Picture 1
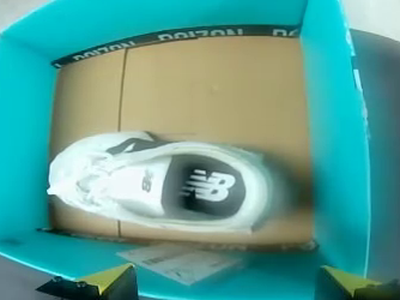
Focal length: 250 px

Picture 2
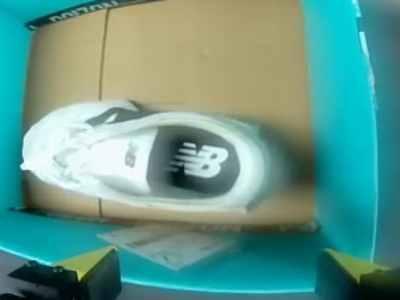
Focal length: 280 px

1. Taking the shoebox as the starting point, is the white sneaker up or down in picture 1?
down
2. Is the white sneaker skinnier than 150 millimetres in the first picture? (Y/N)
Y
